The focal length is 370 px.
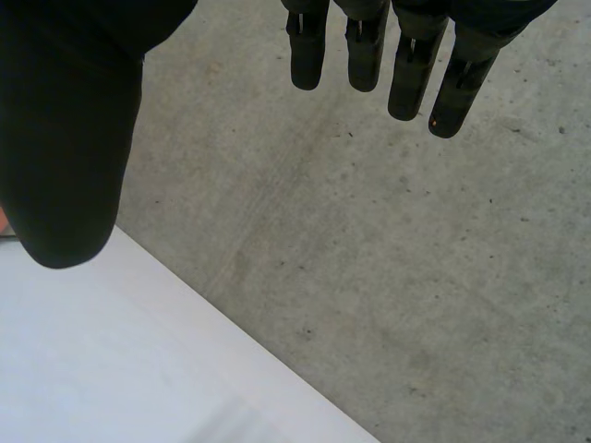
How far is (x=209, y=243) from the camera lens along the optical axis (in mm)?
747

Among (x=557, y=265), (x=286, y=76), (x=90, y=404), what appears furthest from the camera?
(x=286, y=76)

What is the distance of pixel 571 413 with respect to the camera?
549 millimetres

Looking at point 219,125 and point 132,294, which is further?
point 219,125

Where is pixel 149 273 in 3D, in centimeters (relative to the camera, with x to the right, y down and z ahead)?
(-27.3, 10.5, 69.2)

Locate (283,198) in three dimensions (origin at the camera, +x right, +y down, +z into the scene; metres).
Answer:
(-0.018, -0.038, 0.706)

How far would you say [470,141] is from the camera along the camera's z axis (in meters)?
0.615

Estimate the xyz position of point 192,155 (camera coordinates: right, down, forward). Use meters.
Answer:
(-0.211, -0.134, 0.770)

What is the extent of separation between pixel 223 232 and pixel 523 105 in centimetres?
58.2

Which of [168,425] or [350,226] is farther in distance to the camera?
[350,226]

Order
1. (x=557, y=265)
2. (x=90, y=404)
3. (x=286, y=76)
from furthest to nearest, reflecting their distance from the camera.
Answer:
(x=286, y=76), (x=557, y=265), (x=90, y=404)

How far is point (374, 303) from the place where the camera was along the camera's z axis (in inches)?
25.34

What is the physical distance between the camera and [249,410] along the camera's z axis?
0.494m

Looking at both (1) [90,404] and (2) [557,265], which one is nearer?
(1) [90,404]

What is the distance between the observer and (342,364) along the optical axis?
0.653 metres

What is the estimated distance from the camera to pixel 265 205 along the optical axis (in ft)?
2.347

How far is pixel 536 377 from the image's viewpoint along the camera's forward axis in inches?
22.25

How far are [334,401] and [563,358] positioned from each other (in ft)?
1.225

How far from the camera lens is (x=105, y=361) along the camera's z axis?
42.1 centimetres

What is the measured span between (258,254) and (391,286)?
0.846 ft

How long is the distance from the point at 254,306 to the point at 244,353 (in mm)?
101

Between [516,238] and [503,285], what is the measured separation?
0.260 feet

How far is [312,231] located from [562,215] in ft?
1.336
